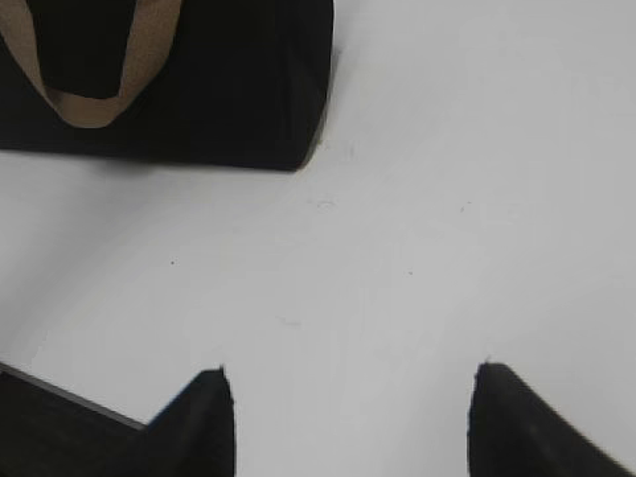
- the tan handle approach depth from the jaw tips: 13 inches
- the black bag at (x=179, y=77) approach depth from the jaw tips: 13 inches
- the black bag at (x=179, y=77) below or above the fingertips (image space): above
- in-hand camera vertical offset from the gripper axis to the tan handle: 2 inches up
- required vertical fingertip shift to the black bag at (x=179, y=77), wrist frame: 1 inch up
